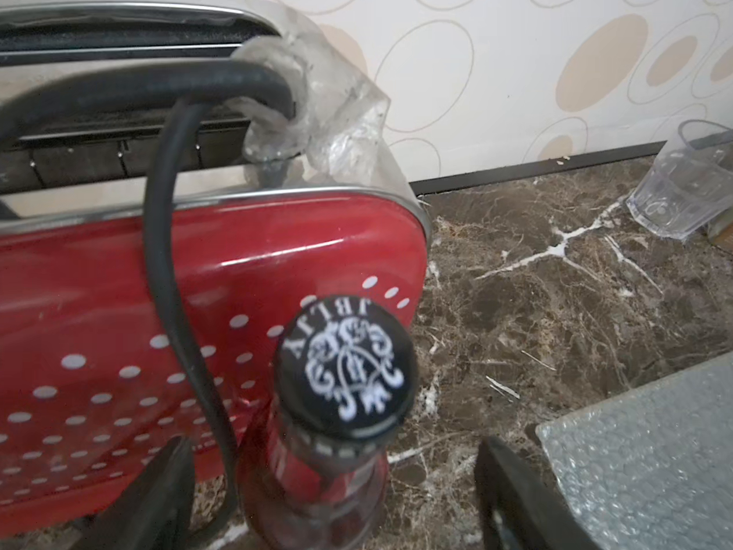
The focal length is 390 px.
The red toaster seen at [51, 346] lies roughly 0.08m from the fingertips.
